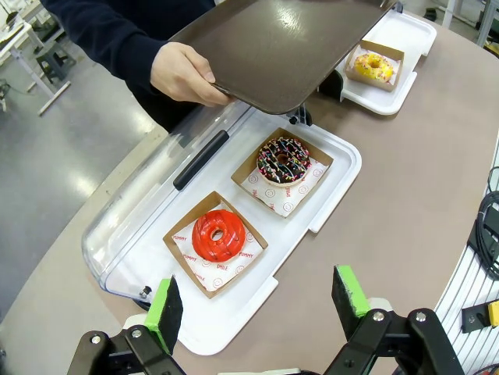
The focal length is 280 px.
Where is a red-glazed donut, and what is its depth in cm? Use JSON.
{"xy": [219, 250], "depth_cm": 44.9}
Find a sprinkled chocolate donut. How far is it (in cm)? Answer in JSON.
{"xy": [283, 162], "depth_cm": 49.6}
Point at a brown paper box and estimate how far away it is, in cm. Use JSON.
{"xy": [214, 198], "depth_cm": 49.8}
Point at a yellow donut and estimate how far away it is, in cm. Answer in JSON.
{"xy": [371, 66], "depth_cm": 57.7}
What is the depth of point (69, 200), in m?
1.805
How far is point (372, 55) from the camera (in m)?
0.584
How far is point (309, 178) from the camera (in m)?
0.497
